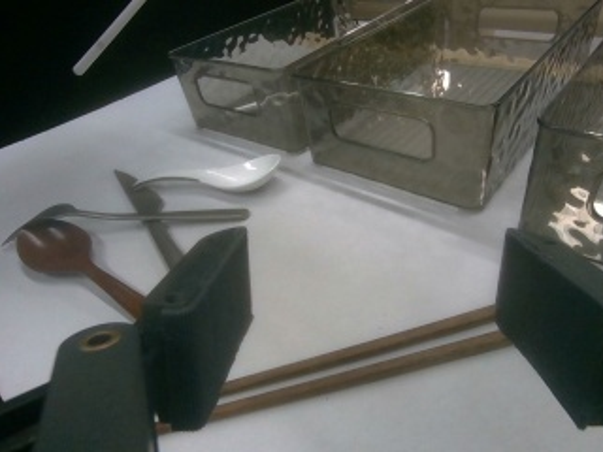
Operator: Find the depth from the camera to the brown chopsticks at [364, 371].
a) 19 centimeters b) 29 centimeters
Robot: a)
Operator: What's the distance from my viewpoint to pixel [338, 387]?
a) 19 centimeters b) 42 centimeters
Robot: a)
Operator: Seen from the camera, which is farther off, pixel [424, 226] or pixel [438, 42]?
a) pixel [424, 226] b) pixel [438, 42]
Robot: b)
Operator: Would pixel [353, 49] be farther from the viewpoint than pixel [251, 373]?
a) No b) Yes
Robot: b)
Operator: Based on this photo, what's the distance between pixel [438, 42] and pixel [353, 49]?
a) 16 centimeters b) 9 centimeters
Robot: a)
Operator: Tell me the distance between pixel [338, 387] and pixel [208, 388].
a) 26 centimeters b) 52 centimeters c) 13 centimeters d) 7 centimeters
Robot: c)
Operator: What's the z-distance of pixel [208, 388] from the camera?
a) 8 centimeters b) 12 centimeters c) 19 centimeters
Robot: a)
